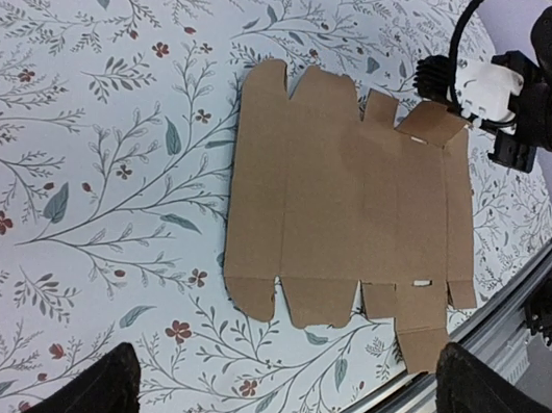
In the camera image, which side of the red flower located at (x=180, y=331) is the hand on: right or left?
Right
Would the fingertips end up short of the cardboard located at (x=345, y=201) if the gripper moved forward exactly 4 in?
Yes
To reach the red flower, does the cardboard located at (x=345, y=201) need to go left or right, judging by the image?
Left
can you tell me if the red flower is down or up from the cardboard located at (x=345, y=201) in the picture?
Down
